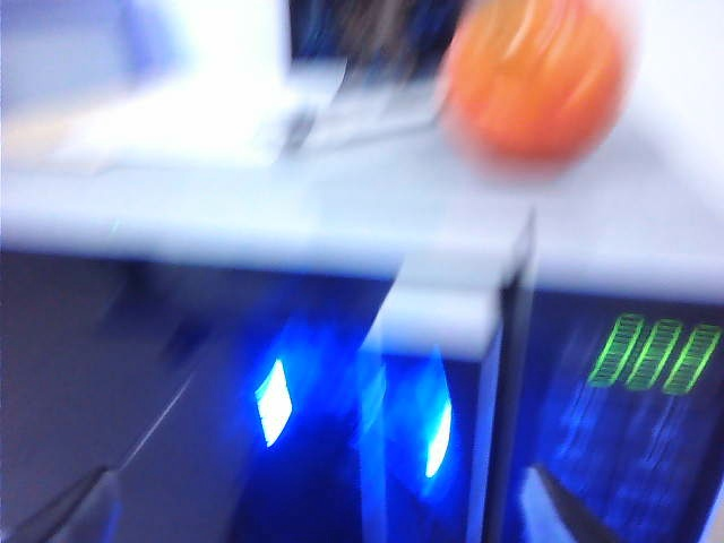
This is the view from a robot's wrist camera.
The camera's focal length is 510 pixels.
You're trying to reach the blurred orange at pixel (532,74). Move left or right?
Right.
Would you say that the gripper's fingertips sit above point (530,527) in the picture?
Yes.
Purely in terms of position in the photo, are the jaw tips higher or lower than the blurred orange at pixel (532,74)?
Lower.
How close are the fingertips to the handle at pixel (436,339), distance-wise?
6.8cm.
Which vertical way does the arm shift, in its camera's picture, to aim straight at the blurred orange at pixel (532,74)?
Up.
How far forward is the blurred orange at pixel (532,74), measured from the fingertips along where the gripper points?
13.6cm.
